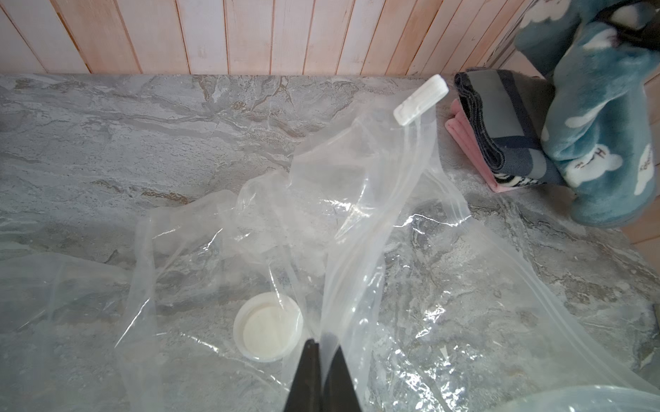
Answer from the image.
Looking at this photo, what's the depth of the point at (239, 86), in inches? 15.4 inches
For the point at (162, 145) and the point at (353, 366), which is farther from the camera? The point at (162, 145)
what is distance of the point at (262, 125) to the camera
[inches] 14.4 inches
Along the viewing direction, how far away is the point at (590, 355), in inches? 13.4 inches
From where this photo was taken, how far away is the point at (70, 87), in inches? 12.0 inches
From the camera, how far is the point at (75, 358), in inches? 7.4 inches
